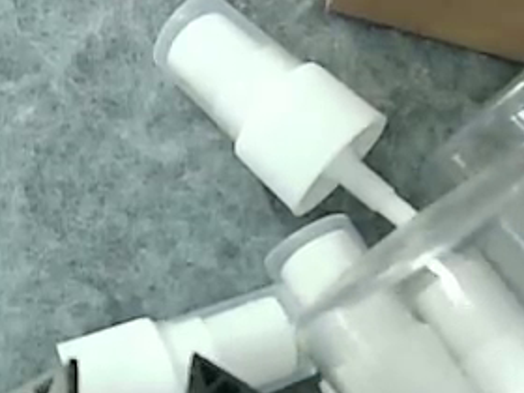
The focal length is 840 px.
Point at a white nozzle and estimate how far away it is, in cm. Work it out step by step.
Location: (291, 118)
Edges: (164, 28), (358, 178)
Apparent size = sqrt((358 - 164)**2 + (178 - 28)**2) = 245 px
Physical size ~ 4.9 cm
Distance from the camera = focal length * physical size / apparent size = 840 * 4.9 / 245 = 16.8 cm
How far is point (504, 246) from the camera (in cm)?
15.2
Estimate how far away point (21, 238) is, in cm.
16.7
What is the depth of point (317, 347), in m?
0.150
